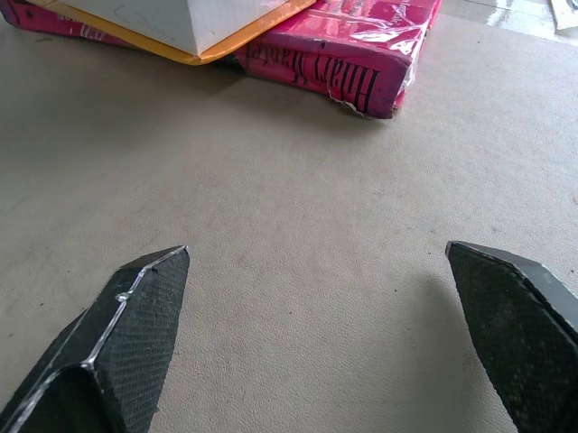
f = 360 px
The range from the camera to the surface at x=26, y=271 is 10.8 cm.
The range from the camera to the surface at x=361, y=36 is 14.7 cm.
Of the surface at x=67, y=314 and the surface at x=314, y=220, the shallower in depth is the surface at x=67, y=314.
